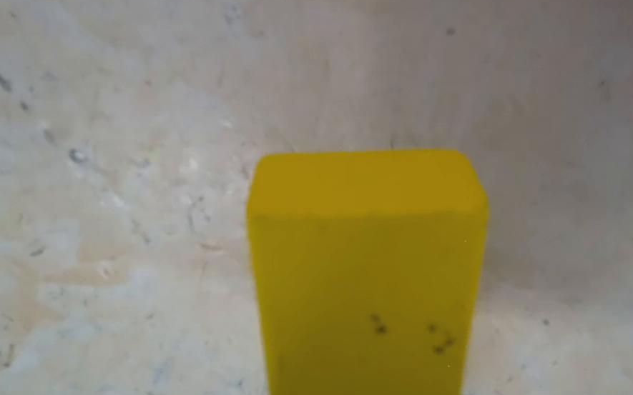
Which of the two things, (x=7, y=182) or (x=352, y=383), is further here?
(x=7, y=182)

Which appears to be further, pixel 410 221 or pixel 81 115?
pixel 81 115

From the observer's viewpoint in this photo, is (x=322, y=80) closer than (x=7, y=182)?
Yes

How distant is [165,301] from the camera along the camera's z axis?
0.122 m

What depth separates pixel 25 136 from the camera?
105 mm

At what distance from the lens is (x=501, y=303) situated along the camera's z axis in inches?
4.34

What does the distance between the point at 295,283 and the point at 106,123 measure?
5.8 centimetres

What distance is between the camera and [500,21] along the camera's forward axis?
0.080 meters

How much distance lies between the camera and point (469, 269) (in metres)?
0.063

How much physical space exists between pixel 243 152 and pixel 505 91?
0.174 feet

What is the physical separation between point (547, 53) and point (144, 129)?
80mm

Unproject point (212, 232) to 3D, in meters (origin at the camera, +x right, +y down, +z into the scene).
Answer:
(-0.022, 0.006, 0.111)

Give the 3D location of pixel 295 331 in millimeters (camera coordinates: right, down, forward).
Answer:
(-2, 16, 69)

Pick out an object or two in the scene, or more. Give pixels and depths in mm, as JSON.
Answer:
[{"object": "short yellow bar", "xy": [365, 277], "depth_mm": 64}]

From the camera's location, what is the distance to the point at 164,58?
9.3 centimetres

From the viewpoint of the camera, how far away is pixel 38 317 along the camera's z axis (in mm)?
129

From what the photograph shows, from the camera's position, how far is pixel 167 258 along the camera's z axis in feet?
0.380
